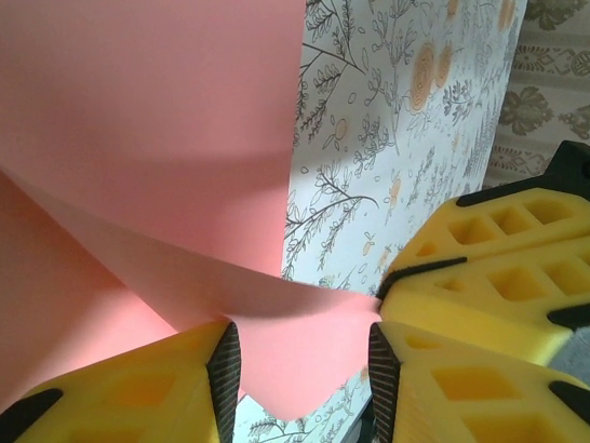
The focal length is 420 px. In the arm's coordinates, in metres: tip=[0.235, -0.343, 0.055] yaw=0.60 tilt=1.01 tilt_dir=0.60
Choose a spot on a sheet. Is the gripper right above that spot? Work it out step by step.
Sheet: pixel (120, 67)
Where the gripper would land: (262, 320)
Error right in the image ≈ -0.006 m
Error up in the image ≈ 0.057 m
Image right, in the arm's axes = (cos(yaw), sin(yaw)) = (cos(0.60), sin(0.60)) = (0.825, 0.565)
Image up, in the arm's axes = (-sin(yaw), cos(yaw)) = (-0.565, 0.825)
Move = error right × image right + error up × image up = -0.006 × (0.825, 0.565) + 0.057 × (-0.565, 0.825) = (-0.037, 0.044) m
Target = tip + move = (0.235, -0.343) + (-0.037, 0.044) = (0.198, -0.299) m
Length of the move = √((-0.037)² + 0.044²) = 0.057 m
Lined up (within 0.02 m)? 0.057 ≥ 0.02, so no
